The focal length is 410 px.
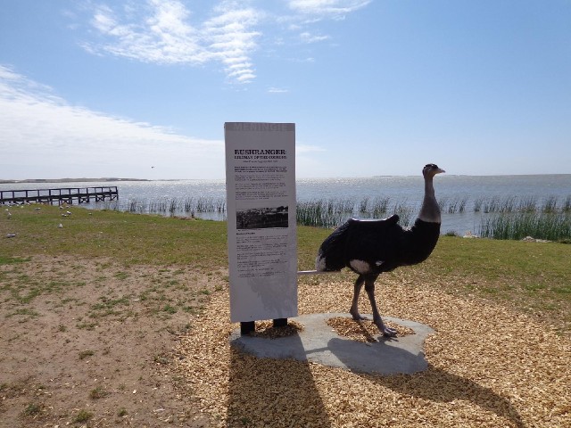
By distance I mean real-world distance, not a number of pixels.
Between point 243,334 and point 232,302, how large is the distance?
548 millimetres

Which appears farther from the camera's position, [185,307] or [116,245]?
[116,245]

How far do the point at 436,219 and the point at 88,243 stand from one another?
37.7 feet

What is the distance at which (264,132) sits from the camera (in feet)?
18.2

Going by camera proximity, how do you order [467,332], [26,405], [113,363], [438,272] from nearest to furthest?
1. [26,405]
2. [113,363]
3. [467,332]
4. [438,272]

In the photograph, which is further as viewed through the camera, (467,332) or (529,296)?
(529,296)

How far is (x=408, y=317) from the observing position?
269 inches

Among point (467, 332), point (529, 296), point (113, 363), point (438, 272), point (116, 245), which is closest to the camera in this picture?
point (113, 363)

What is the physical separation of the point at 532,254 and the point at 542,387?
860cm

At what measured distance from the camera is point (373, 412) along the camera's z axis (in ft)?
13.2

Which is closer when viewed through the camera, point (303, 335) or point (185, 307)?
point (303, 335)

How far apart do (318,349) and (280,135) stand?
9.46ft

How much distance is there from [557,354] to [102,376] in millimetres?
5738

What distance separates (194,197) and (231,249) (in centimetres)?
6417

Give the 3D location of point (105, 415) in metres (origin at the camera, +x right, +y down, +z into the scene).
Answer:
(-1.76, 1.98, 4.03)

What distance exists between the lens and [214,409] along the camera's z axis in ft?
13.6

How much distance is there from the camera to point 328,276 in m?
9.68

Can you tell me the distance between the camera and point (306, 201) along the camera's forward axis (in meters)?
47.3

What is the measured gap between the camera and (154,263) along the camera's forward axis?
416 inches

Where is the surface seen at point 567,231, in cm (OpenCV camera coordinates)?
(1237, 76, 1805)

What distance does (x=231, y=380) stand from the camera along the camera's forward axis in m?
4.68

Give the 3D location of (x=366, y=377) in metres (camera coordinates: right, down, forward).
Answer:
(0.92, 1.87, 4.70)

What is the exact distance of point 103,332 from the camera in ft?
19.9
